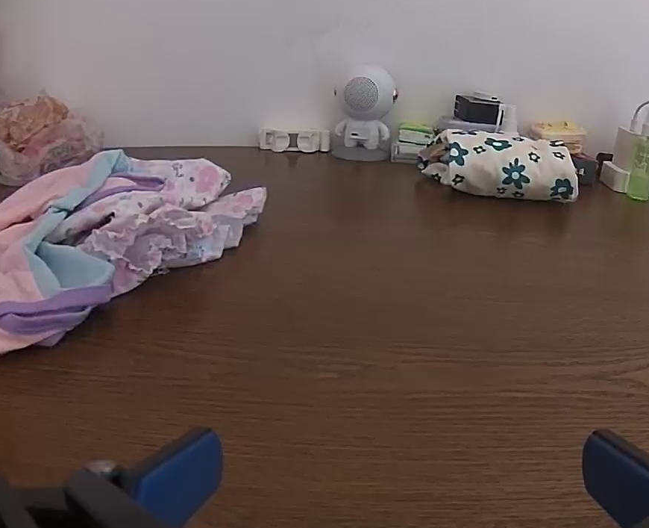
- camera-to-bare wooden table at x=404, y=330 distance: 12.9 inches
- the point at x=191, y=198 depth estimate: 18.0 inches
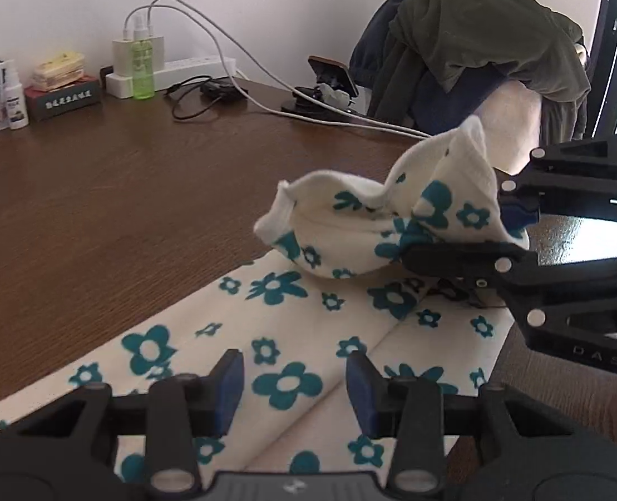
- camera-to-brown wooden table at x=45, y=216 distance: 11.0 inches
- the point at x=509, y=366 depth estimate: 8.1 inches
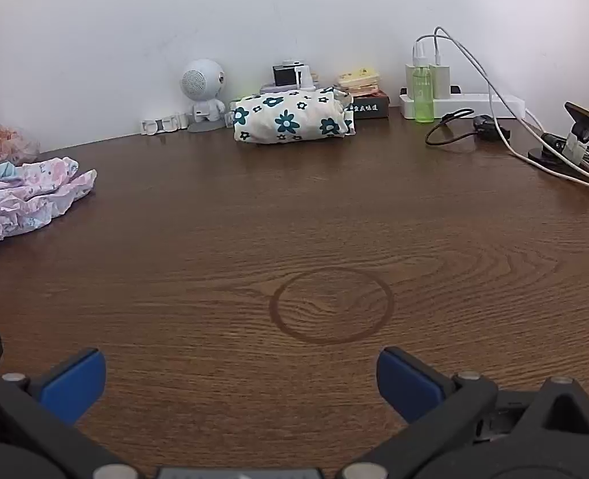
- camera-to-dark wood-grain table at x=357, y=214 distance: 14.5 inches
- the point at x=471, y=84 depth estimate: 28.7 inches
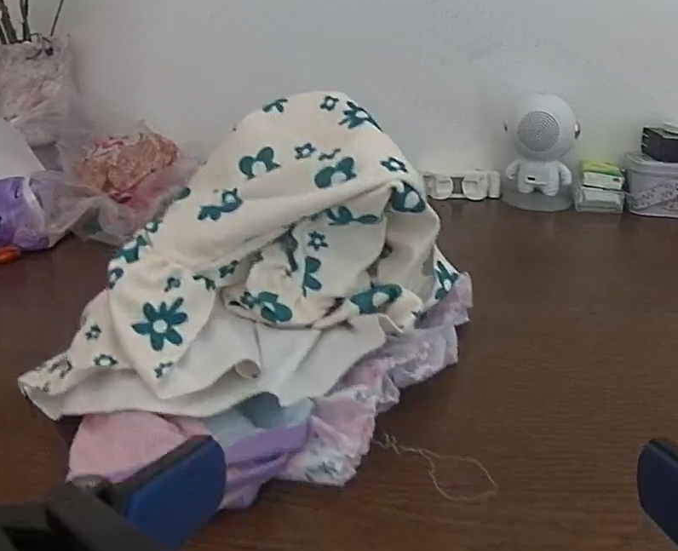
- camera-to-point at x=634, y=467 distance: 11.0 inches
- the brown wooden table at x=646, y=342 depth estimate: 15.6 inches
